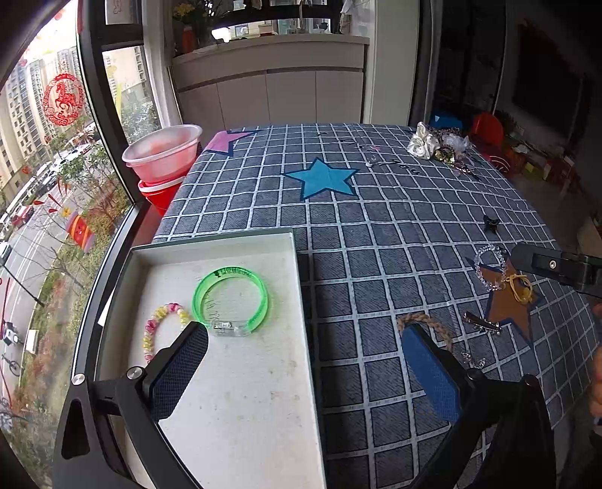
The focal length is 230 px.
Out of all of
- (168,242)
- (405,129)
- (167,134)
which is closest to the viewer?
(168,242)

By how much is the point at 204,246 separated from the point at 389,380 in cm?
23.7

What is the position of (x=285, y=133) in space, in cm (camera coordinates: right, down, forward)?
(-4.6, -30.5, 51.2)

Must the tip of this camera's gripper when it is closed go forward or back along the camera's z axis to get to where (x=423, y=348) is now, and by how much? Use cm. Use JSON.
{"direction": "back", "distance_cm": 4.8}

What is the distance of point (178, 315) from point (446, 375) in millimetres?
238

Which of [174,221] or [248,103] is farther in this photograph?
[248,103]

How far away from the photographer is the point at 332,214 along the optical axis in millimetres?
309

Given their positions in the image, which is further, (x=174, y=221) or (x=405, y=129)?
(x=405, y=129)

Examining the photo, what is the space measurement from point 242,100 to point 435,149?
1.19 meters

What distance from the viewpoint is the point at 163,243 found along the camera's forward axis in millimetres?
238

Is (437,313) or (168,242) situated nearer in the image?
(437,313)

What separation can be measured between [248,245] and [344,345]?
0.15 meters

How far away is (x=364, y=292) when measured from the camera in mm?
232

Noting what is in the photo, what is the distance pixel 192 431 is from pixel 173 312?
0.12 m

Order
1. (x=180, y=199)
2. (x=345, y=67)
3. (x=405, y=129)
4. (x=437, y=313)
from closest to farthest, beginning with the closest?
(x=437, y=313)
(x=180, y=199)
(x=405, y=129)
(x=345, y=67)

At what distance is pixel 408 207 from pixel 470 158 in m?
0.38

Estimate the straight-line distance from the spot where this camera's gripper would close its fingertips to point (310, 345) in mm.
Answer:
84

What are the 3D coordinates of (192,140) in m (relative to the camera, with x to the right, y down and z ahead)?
(-0.472, -0.499, 0.815)

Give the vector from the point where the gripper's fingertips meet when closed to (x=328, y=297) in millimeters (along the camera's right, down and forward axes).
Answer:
(25, 6, 100)

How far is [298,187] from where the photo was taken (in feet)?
1.16

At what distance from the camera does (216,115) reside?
3.805 feet

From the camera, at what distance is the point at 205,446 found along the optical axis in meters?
0.13

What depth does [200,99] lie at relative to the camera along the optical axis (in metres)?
1.05

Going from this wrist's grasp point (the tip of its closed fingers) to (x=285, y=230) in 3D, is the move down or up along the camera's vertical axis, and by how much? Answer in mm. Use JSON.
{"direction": "up", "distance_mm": 63}

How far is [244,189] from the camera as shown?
35.6 cm

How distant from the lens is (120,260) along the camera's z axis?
794 millimetres

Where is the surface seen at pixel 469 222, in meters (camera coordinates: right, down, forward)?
(0.264, -0.056, 0.300)
